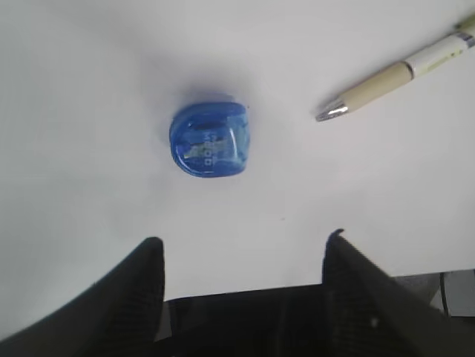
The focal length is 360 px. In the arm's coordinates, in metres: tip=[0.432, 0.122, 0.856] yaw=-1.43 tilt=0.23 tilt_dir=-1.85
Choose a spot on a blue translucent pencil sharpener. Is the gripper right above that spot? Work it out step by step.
Blue translucent pencil sharpener: at (208, 132)
Going straight down, the gripper lands at: (214, 171)
Offset right in the picture ≈ -0.002 m
Offset up in the picture ≈ 0.021 m
Picture right, in the arm's axes = (cos(yaw), sin(yaw)) = (cos(-1.43), sin(-1.43)) = (0.140, -0.990)
Picture up, in the arm's axes = (-sin(yaw), cos(yaw)) = (0.990, 0.140)
Move = offset right * picture right + offset up * picture up = -0.002 * (0.140, -0.990) + 0.021 * (0.990, 0.140) = (0.021, 0.005) m
Target = tip + move = (0.432, 0.122) + (0.021, 0.005) = (0.453, 0.127) m
Length of the move = sqrt(0.021^2 + 0.005^2) = 0.022 m
Lined up (within 0.02 m)? 0.022 >= 0.02, so no
